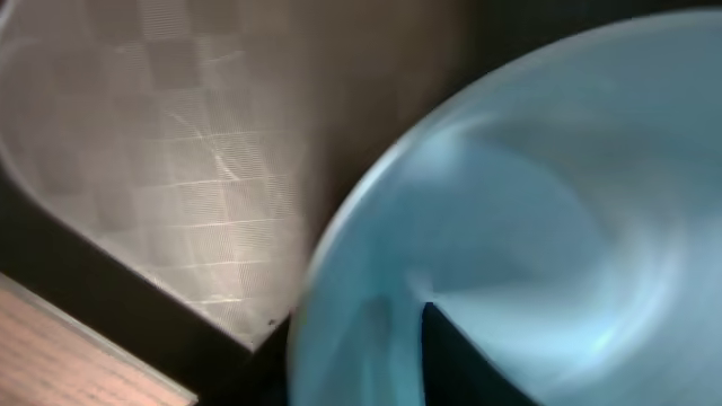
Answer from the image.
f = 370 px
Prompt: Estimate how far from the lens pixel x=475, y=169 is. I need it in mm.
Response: 98 mm.

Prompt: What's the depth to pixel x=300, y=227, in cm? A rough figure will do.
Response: 11 cm.

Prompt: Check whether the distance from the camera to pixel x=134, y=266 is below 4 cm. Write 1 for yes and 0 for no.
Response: 0

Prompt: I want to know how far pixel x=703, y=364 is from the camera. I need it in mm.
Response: 109 mm.

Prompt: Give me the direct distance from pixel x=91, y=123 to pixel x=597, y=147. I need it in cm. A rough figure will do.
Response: 14 cm.

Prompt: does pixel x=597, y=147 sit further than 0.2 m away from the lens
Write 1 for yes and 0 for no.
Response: 0

